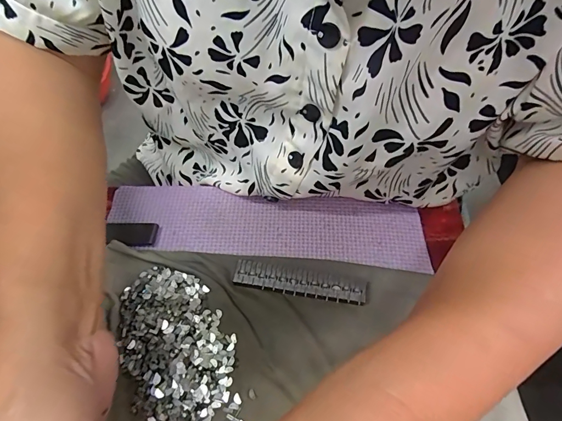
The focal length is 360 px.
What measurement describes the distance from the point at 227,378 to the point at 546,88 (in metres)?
0.25

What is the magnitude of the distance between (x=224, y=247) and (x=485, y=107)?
0.21 meters

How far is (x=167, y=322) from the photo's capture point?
10.20 inches

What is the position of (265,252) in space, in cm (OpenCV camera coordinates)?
(-1.2, 3.5, 29.8)

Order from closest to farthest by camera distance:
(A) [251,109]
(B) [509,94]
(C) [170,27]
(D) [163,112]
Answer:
(B) [509,94] → (C) [170,27] → (A) [251,109] → (D) [163,112]

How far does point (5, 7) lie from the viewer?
0.711 ft

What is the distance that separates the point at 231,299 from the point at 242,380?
0.06 metres

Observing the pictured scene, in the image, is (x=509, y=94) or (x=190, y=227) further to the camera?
(x=190, y=227)

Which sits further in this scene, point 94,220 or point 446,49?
point 94,220

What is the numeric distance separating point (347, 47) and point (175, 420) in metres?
0.24

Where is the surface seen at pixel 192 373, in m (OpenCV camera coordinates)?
(-0.059, 0.110, 0.245)

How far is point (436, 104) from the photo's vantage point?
0.19m

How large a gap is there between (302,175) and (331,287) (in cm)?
8.6

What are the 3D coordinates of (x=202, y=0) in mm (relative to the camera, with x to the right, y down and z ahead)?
(-42, -112, 193)

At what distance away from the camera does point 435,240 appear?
0.32 metres

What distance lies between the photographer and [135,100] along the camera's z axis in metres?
0.28

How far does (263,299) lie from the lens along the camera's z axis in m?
0.28

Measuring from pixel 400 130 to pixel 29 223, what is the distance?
200 millimetres

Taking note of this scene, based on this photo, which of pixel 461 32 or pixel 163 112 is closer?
pixel 461 32

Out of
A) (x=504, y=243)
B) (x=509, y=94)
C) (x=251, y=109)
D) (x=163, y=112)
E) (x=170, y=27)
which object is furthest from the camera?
(x=163, y=112)

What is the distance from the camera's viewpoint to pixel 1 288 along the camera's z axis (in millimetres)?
157

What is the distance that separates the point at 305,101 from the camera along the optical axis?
22.3cm

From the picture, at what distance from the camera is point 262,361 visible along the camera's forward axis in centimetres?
25.1
